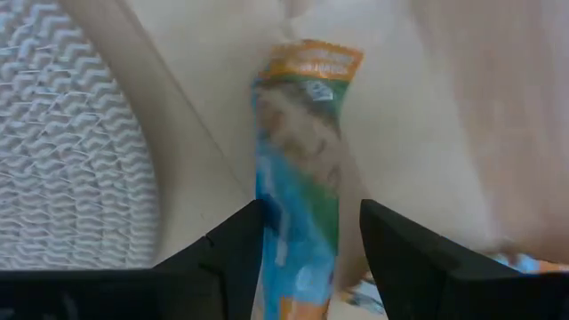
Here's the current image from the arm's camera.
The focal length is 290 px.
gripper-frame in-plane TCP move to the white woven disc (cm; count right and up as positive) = -8.9, 0.3
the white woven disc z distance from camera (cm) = 10.9
